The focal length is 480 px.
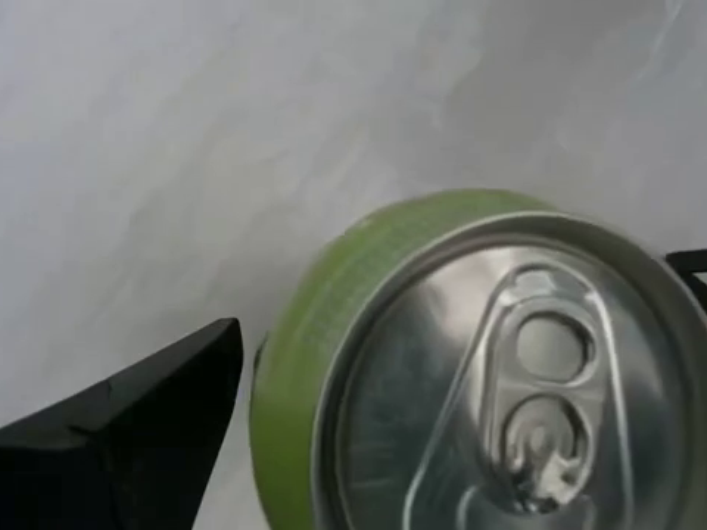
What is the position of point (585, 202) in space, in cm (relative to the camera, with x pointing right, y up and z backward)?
(9.9, 2.7, -19.9)

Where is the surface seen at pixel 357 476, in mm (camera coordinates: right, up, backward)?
(1, -29, -66)

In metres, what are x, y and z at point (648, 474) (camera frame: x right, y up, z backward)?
(0.043, -0.031, -0.067)

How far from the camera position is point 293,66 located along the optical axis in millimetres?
179

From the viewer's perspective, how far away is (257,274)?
0.563ft

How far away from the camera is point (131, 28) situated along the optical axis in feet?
0.550

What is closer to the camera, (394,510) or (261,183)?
(394,510)

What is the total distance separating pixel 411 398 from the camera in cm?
6.6

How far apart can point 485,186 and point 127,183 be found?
133 mm

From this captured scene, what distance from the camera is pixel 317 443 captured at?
6.5 centimetres

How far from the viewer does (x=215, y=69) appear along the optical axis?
0.567 ft

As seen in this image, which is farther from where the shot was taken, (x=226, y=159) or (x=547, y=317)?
(x=226, y=159)

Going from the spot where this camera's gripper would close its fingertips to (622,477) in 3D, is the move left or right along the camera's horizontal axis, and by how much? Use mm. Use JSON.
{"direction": "right", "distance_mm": 25}

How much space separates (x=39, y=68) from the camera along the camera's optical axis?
0.161m

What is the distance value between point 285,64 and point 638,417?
0.161 meters

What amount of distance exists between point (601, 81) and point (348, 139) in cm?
11.7

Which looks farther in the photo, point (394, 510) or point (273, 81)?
point (273, 81)

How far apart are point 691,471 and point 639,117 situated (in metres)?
0.184

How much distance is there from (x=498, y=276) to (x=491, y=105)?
146 millimetres

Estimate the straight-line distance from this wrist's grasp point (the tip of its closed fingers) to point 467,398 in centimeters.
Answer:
4.4

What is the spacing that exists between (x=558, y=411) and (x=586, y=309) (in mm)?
15

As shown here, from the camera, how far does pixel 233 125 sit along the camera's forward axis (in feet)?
0.567

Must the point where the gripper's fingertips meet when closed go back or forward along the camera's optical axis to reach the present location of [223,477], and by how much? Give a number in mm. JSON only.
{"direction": "forward", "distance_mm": 57}

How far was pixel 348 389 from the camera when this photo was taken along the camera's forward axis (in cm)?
6.7

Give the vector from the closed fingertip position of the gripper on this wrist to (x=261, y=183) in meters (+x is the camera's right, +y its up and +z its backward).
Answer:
(-0.047, 0.049, -0.065)
